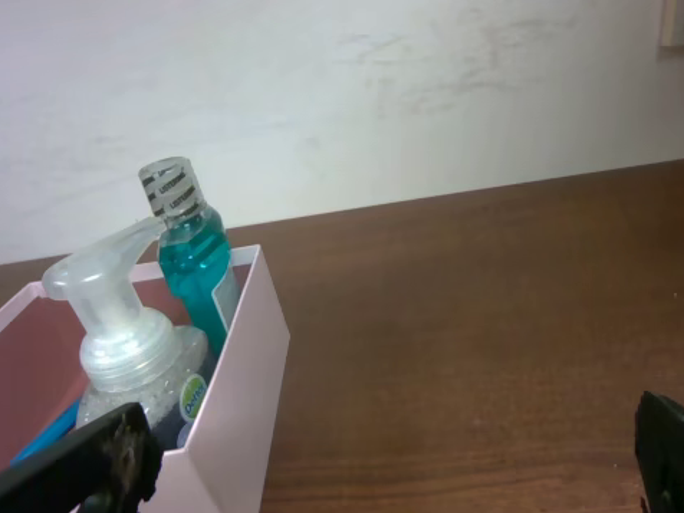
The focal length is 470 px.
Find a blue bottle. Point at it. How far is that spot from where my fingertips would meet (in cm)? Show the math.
Where the fingertips would meet: pixel (372, 428), depth ≈ 9.5 cm
Blue bottle: pixel (194, 249), depth ≈ 28.9 cm
Forward = object depth - fingertip depth = 28.9 - 9.5 = 19.4 cm
Right of the fingertips ≈ -11.1 cm
Down from the fingertips ≈ -4.0 cm
Straight-line distance = √(forward² + right² + down²) = √(19.4² + (-11.1)² + (-4.0)²) = 22.7 cm
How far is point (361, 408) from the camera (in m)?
0.324
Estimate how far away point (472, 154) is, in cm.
59.7
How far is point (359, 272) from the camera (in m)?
0.483
